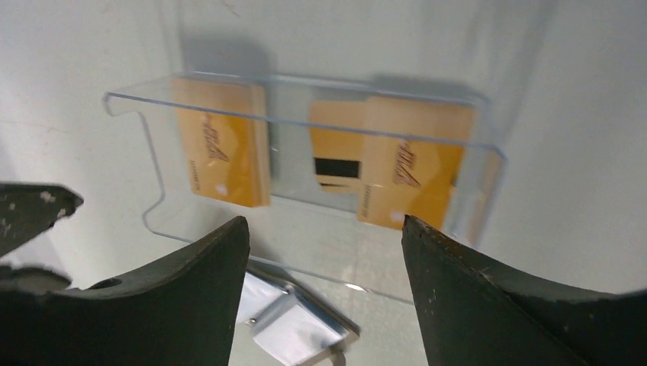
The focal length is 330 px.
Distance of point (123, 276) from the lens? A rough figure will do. 0.08 m
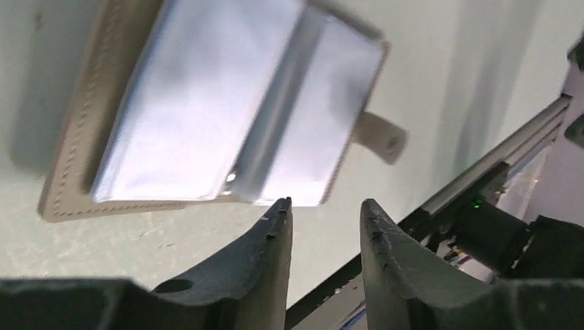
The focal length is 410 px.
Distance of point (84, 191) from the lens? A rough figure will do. 0.16 m
